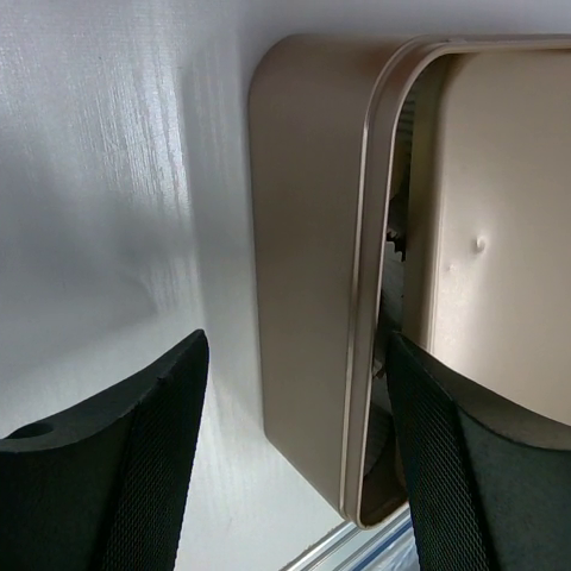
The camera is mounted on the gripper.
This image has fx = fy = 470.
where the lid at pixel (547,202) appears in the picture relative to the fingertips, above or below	above
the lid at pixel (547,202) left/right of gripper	right
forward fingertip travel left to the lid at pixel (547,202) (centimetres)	4.5
